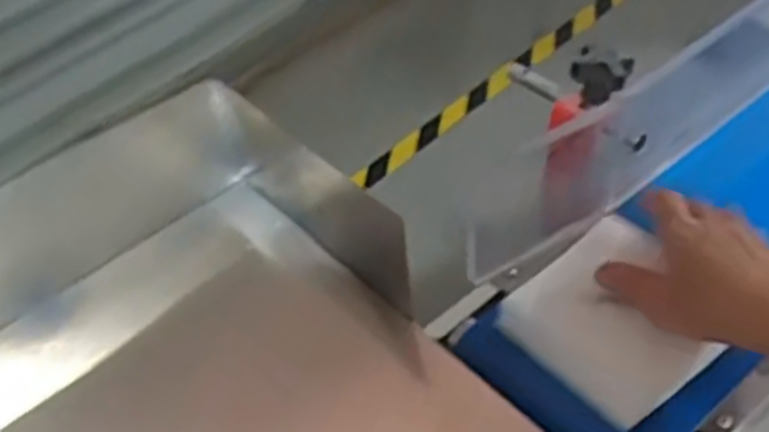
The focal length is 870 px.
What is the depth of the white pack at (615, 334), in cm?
56.9
